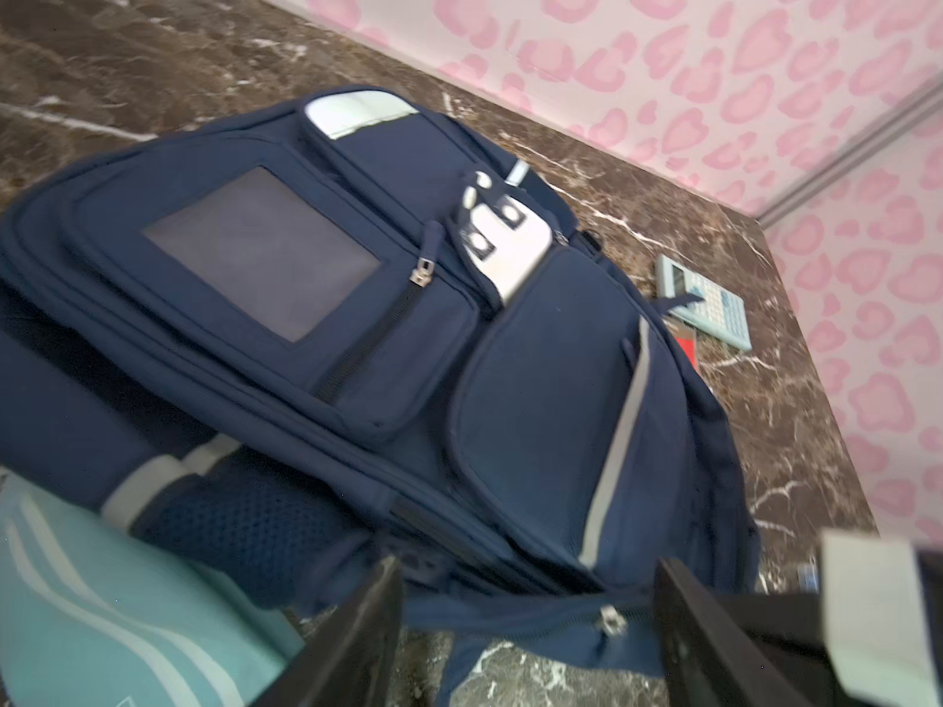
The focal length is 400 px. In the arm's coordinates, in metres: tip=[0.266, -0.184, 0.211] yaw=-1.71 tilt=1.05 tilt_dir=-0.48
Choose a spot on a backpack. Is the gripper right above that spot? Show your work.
Backpack: pixel (266, 372)
Going straight down, the gripper lands at: (412, 577)
Gap right in the image ≈ -0.074 m
Gap up in the image ≈ 0.076 m
Image right, in the arm's axes = (cos(yaw), sin(yaw)) = (cos(-1.71), sin(-1.71)) = (-0.139, -0.990)
Image up, in the arm's axes = (-sin(yaw), cos(yaw)) = (0.990, -0.139)
Move = gap right · image right + gap up · image up = -0.074 · (-0.139, -0.990) + 0.076 · (0.990, -0.139) = (0.086, 0.063) m
Target = tip + move = (0.266, -0.184) + (0.086, 0.063) = (0.352, -0.121) m
Length of the move = √(0.086² + 0.063²) = 0.107 m
Lined up (within 0.02 m)? 0.107 ≥ 0.02, so no
